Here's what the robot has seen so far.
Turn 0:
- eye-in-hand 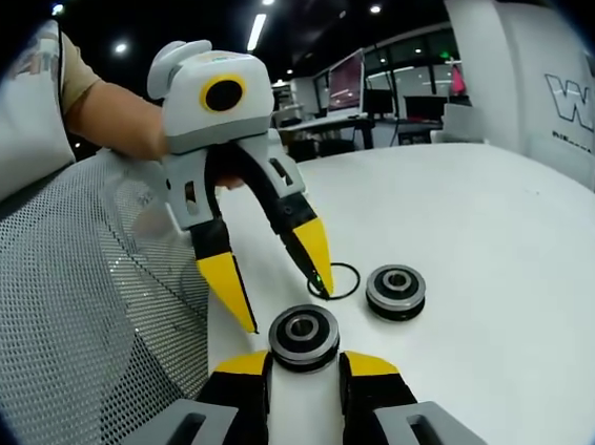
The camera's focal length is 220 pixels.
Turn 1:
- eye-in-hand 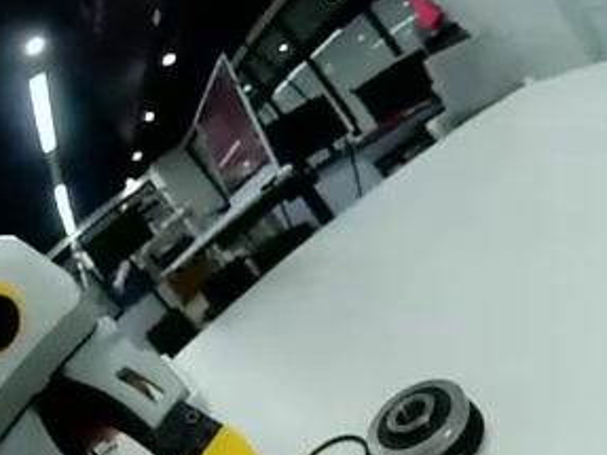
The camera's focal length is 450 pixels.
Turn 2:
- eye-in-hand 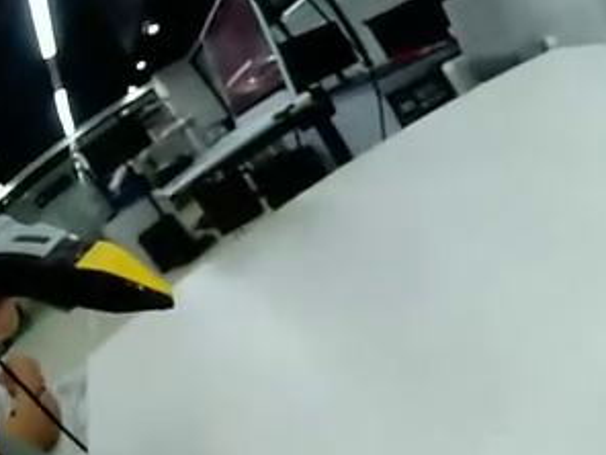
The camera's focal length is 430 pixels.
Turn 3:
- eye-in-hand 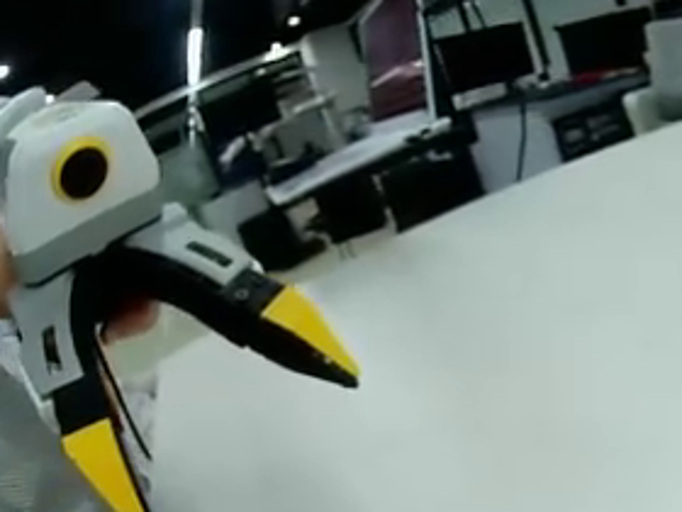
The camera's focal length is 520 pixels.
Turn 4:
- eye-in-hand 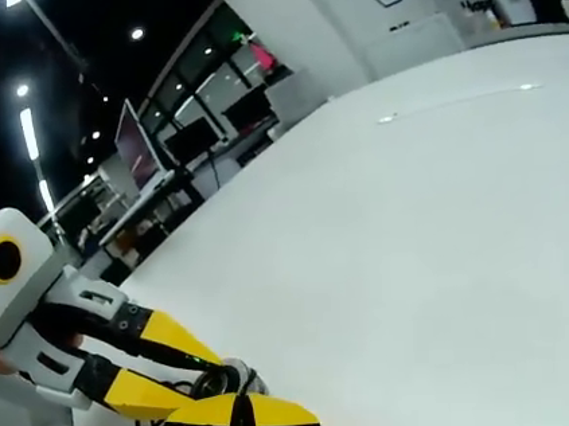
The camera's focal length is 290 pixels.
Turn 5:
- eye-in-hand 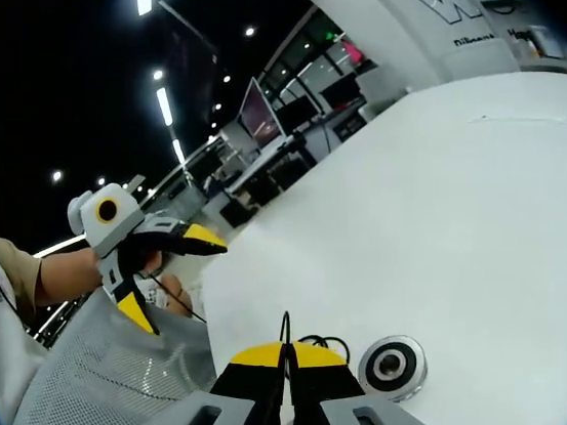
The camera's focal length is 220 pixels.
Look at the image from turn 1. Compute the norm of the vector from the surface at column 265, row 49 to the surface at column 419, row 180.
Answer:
3.806 m
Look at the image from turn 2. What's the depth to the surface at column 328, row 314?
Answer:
0.284 m
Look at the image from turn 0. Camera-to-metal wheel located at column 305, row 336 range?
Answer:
0.114 m
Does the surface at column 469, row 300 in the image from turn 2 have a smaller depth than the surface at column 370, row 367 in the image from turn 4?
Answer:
nope
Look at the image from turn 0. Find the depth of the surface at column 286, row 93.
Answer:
3.720 m
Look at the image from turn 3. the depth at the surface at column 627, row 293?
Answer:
0.307 m
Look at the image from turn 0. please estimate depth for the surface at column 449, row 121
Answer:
1.465 m
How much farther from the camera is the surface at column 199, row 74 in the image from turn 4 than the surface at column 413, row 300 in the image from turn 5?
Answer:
3.137 m
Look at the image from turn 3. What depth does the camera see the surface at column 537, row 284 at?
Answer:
0.374 m
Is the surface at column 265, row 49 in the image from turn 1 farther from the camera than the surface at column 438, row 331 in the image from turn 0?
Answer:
yep
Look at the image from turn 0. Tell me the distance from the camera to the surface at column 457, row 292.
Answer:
0.133 m
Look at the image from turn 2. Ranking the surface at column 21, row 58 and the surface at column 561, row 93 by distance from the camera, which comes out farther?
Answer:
the surface at column 21, row 58
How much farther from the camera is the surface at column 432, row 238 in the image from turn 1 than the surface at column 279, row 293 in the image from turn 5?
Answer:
0.121 m
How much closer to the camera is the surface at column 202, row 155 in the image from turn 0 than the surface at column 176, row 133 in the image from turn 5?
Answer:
3.383 m
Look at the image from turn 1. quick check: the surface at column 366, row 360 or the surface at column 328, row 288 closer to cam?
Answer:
the surface at column 366, row 360
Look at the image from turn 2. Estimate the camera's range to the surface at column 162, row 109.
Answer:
4.169 m
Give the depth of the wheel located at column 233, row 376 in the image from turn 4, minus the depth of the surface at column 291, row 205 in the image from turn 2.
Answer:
-0.447 m
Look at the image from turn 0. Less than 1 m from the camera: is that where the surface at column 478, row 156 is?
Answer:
yep
